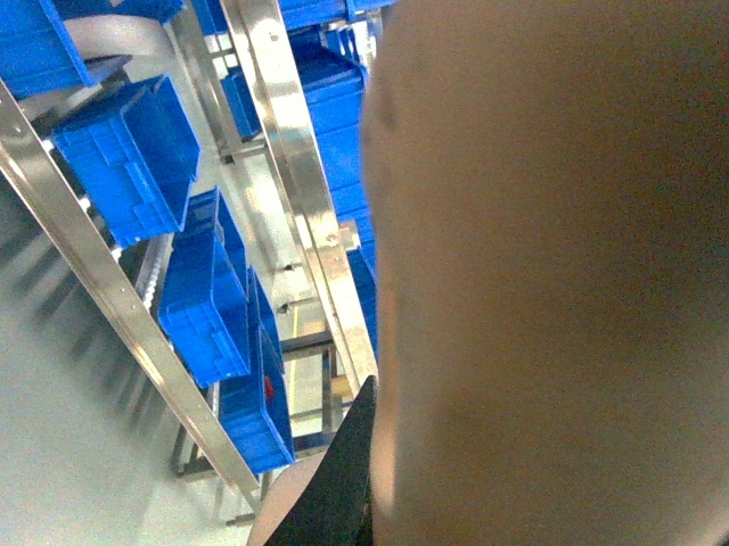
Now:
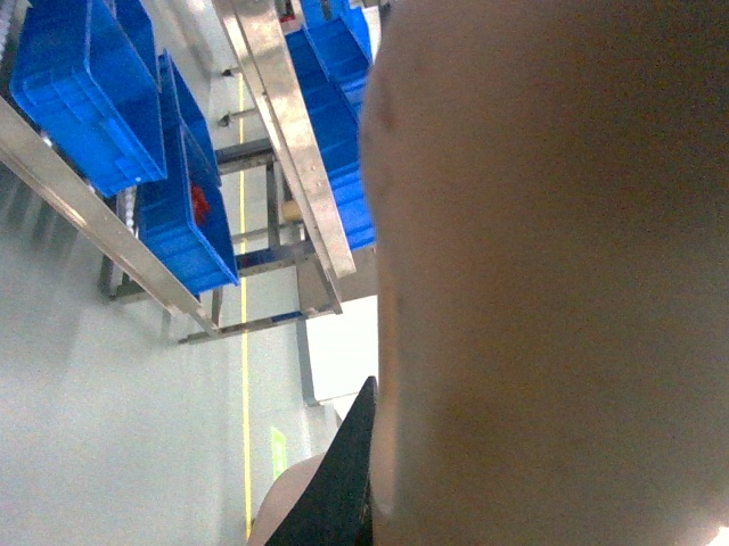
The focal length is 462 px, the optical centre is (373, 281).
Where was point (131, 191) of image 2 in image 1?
[218, 382]
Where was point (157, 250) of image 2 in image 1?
[231, 433]
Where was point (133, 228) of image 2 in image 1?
[216, 413]
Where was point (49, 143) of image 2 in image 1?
[172, 347]
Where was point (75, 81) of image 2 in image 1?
[202, 307]
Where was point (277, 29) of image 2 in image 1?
[349, 278]
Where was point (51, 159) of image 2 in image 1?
[173, 362]
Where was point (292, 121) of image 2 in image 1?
[354, 334]
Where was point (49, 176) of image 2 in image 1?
[167, 374]
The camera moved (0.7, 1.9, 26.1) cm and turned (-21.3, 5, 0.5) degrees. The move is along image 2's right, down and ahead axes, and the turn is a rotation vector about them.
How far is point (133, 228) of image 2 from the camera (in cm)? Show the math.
In image 1: (216, 413)
Lens distortion: small
Corrected for the turn = (216, 413) rotated by (21.3, -5, -0.5) degrees = (176, 241)
Shift in x = 176 − 133 = 43 px
Pixels from centre = 176 − 373 = -197 px
Depth = (focal length × move right − pixels from centre × move ahead) / shift = (462 × 0.7 − (-197) × 26.1) / 43 = (323.4 − (-5141.7)) / 43 = 5465.1 / 43 = 127.1 cm
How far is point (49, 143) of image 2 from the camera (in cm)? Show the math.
In image 1: (172, 347)
Lens distortion: small
Corrected for the turn = (172, 347) rotated by (21.3, -5, -0.5) degrees = (118, 174)
Shift in x = 118 − 49 = 69 px
Pixels from centre = 118 − 373 = -255 px
Depth = (focal length × move right − pixels from centre × move ahead) / shift = (462 × 0.7 − (-255) × 26.1) / 69 = (323.4 − (-6655.5)) / 69 = 6978.9 / 69 = 101.1 cm
